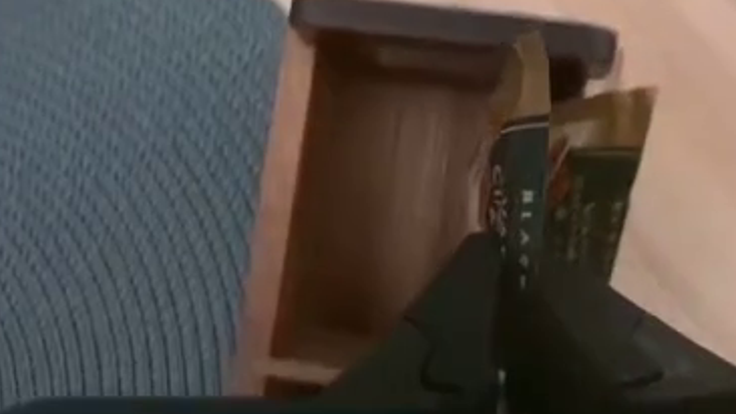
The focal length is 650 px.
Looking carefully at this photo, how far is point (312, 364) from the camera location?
0.501ft

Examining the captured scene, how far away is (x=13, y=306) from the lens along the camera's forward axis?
222 millimetres

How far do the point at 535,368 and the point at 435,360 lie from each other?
0.020m

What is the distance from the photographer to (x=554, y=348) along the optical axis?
7.4cm

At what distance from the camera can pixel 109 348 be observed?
0.216 metres

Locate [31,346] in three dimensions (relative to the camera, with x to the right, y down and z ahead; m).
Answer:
(-0.104, 0.043, 0.221)

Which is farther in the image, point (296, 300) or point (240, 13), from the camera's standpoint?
point (240, 13)

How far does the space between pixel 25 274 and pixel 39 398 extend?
4.1 centimetres

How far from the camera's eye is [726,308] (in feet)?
0.596

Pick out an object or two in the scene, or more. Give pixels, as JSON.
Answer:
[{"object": "dark tea packet", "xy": [558, 212]}]

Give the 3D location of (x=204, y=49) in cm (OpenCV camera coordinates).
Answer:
(-5.1, -5.0, 21.0)

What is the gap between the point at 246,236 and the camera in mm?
207

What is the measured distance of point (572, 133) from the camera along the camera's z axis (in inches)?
4.74

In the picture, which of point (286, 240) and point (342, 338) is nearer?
point (286, 240)

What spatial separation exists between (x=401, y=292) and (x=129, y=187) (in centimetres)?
9.3

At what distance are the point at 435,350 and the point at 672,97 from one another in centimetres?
15.2

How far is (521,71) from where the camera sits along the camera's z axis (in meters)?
0.108

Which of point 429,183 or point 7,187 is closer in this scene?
point 429,183
